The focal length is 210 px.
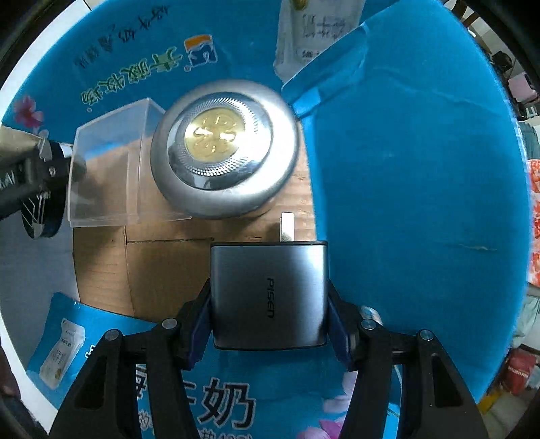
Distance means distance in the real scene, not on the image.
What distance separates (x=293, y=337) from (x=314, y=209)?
0.09 meters

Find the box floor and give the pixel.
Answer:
(162, 260)

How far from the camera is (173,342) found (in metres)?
0.07

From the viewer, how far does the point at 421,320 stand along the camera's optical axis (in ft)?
0.23

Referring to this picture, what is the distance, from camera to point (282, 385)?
11.2cm

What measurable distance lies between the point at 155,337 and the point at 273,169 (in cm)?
8.4

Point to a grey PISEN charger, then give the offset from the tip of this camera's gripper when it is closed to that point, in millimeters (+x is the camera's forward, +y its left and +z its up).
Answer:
[269, 294], offset (-39, 1, 8)

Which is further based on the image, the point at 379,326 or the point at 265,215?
the point at 265,215

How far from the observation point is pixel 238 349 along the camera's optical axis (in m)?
0.09

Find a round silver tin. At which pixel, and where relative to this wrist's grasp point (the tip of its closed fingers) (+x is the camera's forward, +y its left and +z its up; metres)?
(224, 149), offset (-0.047, 0.020, 0.071)

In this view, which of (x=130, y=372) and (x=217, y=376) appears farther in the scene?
(x=217, y=376)

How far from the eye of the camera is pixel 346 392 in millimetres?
95

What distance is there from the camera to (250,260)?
91mm

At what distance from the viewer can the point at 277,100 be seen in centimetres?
8.3

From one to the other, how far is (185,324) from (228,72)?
14.7 centimetres

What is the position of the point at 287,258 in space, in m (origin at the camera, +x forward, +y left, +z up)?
(0.091, -0.008, -0.013)

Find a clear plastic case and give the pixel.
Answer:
(108, 169)

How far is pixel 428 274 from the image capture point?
69 mm

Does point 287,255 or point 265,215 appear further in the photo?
point 265,215

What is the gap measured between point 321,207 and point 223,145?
0.08 m

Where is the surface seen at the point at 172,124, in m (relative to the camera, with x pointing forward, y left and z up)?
(0.083, 0.047, 0.051)
